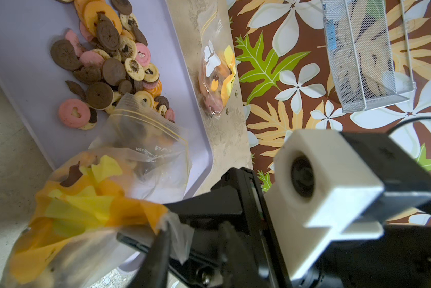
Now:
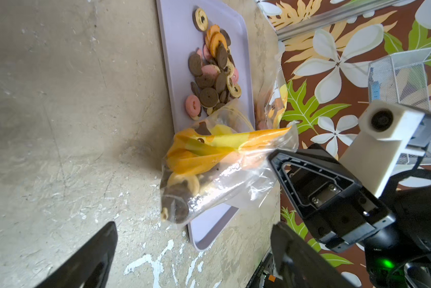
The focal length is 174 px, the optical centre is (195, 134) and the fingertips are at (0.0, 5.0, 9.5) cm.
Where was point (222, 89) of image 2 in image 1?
[119, 79]
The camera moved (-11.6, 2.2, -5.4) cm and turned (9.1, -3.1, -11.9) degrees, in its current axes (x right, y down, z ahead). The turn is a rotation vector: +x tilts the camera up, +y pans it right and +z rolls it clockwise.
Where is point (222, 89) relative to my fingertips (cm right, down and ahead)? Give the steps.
Match in image 1: (119, 79)
Lens distortion: small
Corrected for the turn = (119, 79) rotated by (-9.1, 3.1, 11.9) degrees = (142, 96)
Shift in x = 142 - 222 = -80 px
Pixels from centre = 142 - 195 = -53 px
Depth = (focal length × move right - pixels from centre × move ahead) / shift = (174 × (-11.6) - (-53) × (-5.4)) / (-80) = (-2018.4 - 286.2) / (-80) = -2304.6 / (-80) = 28.8 cm
Right of the camera ≈ 4.4 cm
Down from the camera ≈ -7.0 cm
Offset = (right, down, depth) - fingertips = (4.4, -7.0, 28.8) - (0.0, 5.0, 9.5) = (4.4, -12.0, 19.3) cm
Between the fingers? no
